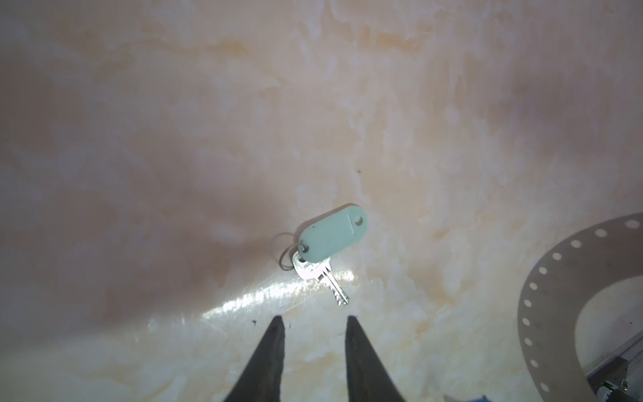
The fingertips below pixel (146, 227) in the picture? Yes
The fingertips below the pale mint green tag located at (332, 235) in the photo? Yes
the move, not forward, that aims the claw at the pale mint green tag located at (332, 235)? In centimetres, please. 1.1 cm right; 0.7 cm up
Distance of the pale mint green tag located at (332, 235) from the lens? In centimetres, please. Approximately 14.0 cm
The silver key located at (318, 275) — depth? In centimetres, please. Approximately 14.2 cm
